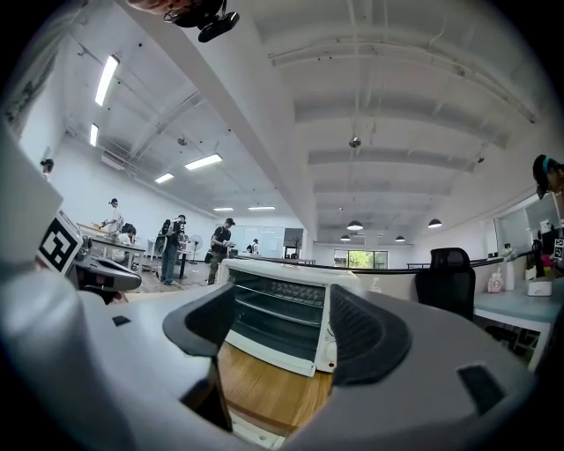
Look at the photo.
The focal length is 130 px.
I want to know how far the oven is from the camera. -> Estimated at 33 cm.
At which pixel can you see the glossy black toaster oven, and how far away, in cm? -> I can't answer that: there isn't a glossy black toaster oven in the photo.
